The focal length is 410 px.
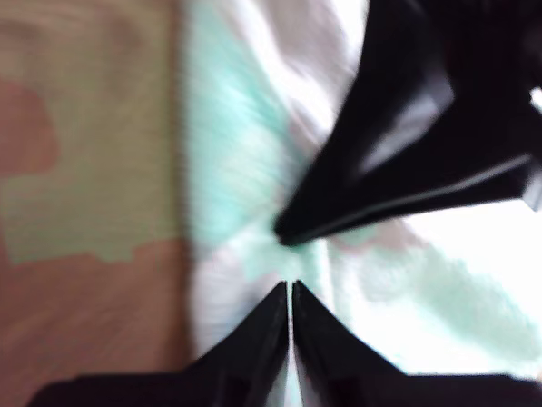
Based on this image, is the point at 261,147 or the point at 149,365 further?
the point at 261,147

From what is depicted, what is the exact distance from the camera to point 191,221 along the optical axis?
0.462 ft

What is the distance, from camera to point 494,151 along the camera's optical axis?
105 mm

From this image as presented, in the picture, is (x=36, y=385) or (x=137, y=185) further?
(x=137, y=185)

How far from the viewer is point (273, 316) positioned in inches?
4.12

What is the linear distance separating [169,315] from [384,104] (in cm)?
9.4

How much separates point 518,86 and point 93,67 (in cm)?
12.4

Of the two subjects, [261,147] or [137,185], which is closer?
[137,185]

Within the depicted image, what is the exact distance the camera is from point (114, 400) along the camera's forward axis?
55 millimetres

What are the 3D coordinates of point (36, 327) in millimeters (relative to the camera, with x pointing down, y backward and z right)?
(34, -114, -64)

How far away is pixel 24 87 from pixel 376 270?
0.471 feet

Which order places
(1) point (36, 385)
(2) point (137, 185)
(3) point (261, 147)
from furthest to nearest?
(3) point (261, 147), (2) point (137, 185), (1) point (36, 385)

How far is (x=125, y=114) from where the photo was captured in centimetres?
13.6

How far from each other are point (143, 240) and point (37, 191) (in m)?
0.03

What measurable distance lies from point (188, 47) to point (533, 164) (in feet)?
0.39

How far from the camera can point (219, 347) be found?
90 mm

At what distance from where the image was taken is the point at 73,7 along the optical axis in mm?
133

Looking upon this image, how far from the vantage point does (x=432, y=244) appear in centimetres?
19.6

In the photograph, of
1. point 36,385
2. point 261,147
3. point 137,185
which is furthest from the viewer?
point 261,147

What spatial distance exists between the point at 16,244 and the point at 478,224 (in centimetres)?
20.8

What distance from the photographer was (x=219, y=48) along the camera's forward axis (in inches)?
6.20

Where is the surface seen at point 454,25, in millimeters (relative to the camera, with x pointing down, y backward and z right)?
(-49, -113, 50)

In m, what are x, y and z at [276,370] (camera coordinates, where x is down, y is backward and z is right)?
(0.041, -0.101, 0.001)
